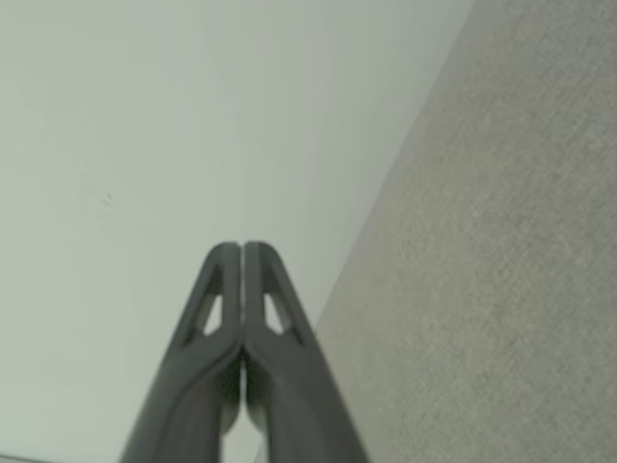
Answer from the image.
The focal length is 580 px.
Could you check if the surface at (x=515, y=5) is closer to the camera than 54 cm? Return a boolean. true
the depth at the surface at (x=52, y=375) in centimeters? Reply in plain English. The depth of the surface at (x=52, y=375) is 88.3 cm.
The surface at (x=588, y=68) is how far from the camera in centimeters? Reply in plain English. Along the camera's viewing axis, the surface at (x=588, y=68) is 25.0 cm out.
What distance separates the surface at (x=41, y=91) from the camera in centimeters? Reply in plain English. The image puts the surface at (x=41, y=91) at a depth of 61.3 cm.
